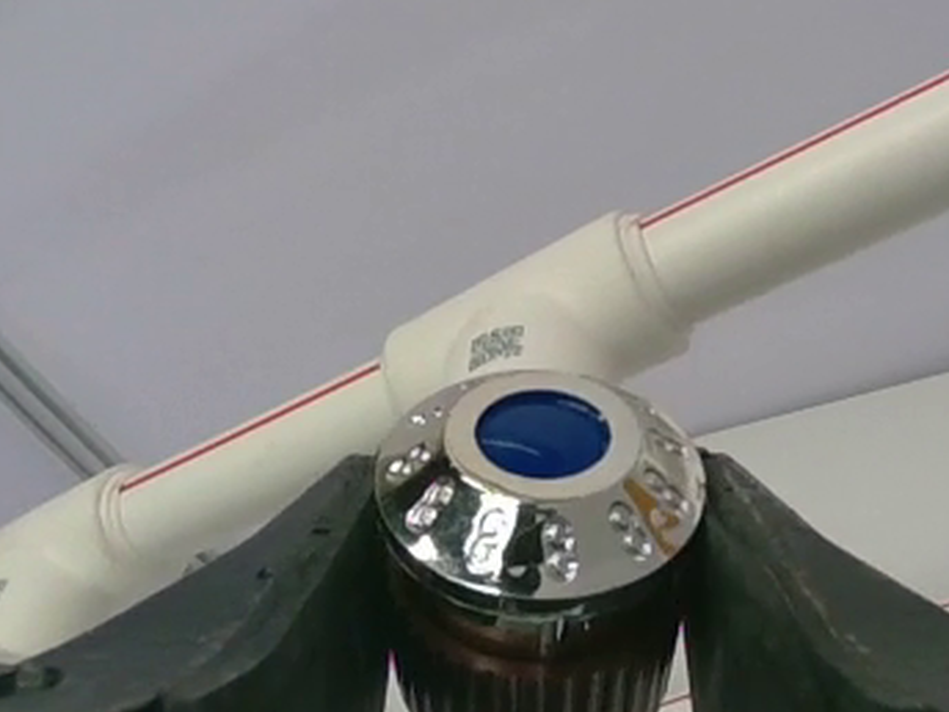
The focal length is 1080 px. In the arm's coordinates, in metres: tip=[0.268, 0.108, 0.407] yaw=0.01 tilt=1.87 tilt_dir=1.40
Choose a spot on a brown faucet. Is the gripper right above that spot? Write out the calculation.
Brown faucet: at (542, 696)
Going straight down, the gripper lands at: (539, 481)
Gap right in the picture ≈ 0.000 m
Gap up in the picture ≈ -0.036 m
Picture right, in the arm's axes = (cos(yaw), sin(yaw)) = (cos(0.01), sin(0.01)) = (1.000, 0.010)
Picture up, in the arm's axes = (-sin(yaw), cos(yaw)) = (-0.010, 1.000)
Move = gap right × picture right + gap up × picture up = 0.000 × (1.000, 0.010) + (-0.036) × (-0.010, 1.000) = (0.000, -0.036) m
Target = tip + move = (0.268, 0.108) + (0.000, -0.036) = (0.268, 0.072) m
Length of the move = √(0.000² + (-0.036)²) = 0.036 m
Lined up (within 0.02 m)? 0.036 ≥ 0.02, so no
